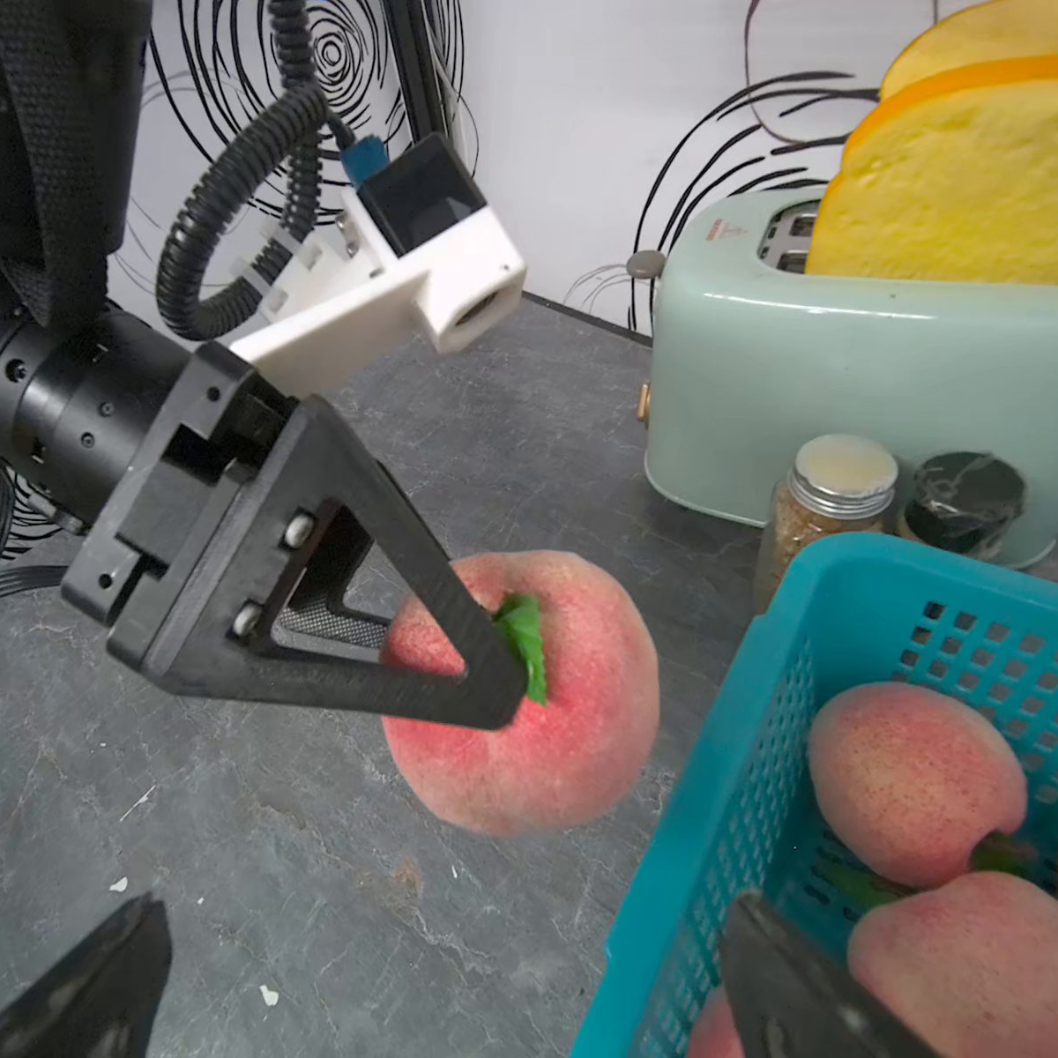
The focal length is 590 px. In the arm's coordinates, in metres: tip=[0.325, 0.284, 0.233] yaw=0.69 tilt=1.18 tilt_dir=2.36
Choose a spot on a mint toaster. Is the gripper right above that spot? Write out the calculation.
Mint toaster: pixel (1000, 368)
Spot straight below the gripper: (563, 995)
Gap right in the picture ~ 0.227 m
Gap up in the picture ~ 0.201 m
Picture right, in the arm's axes = (cos(yaw), sin(yaw)) = (cos(0.69), sin(0.69)) = (0.771, 0.637)
Picture up, in the arm's axes = (-sin(yaw), cos(yaw)) = (-0.637, 0.771)
Move = gap right * picture right + gap up * picture up = 0.227 * (0.771, 0.637) + 0.201 * (-0.637, 0.771) = (0.047, 0.300) m
Target = tip + move = (0.325, 0.284) + (0.047, 0.300) = (0.372, 0.584) m
Distance to move = sqrt(0.047**2 + 0.300**2) = 0.304 m
Lined up (within 0.02 m)? 0.304 >= 0.02, so no
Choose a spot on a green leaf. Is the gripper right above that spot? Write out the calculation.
Green leaf: pixel (517, 614)
Spot straight below the gripper: (563, 995)
Gap right in the picture ~ 0.012 m (measured in the arm's xy plane; from this camera angle, the point appears left of the landing spot)
Gap up in the picture ~ 0.057 m
Picture right, in the arm's axes = (cos(yaw), sin(yaw)) = (cos(0.69), sin(0.69)) = (0.771, 0.637)
Picture up, in the arm's axes = (-sin(yaw), cos(yaw)) = (-0.637, 0.771)
Move = gap right * picture right + gap up * picture up = 0.012 * (0.771, 0.637) + 0.057 * (-0.637, 0.771) = (-0.027, 0.052) m
Target = tip + move = (0.325, 0.284) + (-0.027, 0.052) = (0.298, 0.336) m
Distance to move = sqrt((-0.027)**2 + 0.052**2) = 0.059 m
Lined up (within 0.02 m)? 0.059 >= 0.02, so no
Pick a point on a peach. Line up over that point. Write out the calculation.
Peach: pixel (547, 773)
Spot straight below the gripper: (563, 995)
Gap right in the picture ~ 0.014 m (measured in the arm's xy plane; from this camera angle, the point appears left of the landing spot)
Gap up in the picture ~ 0.026 m
Picture right, in the arm's axes = (cos(yaw), sin(yaw)) = (cos(0.69), sin(0.69)) = (0.771, 0.637)
Picture up, in the arm's axes = (-sin(yaw), cos(yaw)) = (-0.637, 0.771)
Move = gap right * picture right + gap up * picture up = 0.014 * (0.771, 0.637) + 0.026 * (-0.637, 0.771) = (-0.006, 0.029) m
Target = tip + move = (0.325, 0.284) + (-0.006, 0.029) = (0.319, 0.313) m
Distance to move = sqrt((-0.006)**2 + 0.029**2) = 0.030 m
Lined up already (within 0.02 m)? 0.030 >= 0.02, so no
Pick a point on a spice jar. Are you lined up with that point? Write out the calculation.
Spice jar: pixel (835, 494)
Spot straight below the gripper: (563, 995)
Gap right in the picture ~ 0.150 m
Gap up in the picture ~ 0.165 m
Picture right, in the arm's axes = (cos(yaw), sin(yaw)) = (cos(0.69), sin(0.69)) = (0.771, 0.637)
Picture up, in the arm's axes = (-sin(yaw), cos(yaw)) = (-0.637, 0.771)
Move = gap right * picture right + gap up * picture up = 0.150 * (0.771, 0.637) + 0.165 * (-0.637, 0.771) = (0.011, 0.223) m
Target = tip + move = (0.325, 0.284) + (0.011, 0.223) = (0.336, 0.507) m
Distance to move = sqrt(0.011**2 + 0.223**2) = 0.223 m
Lined up (within 0.02 m)? 0.223 >= 0.02, so no
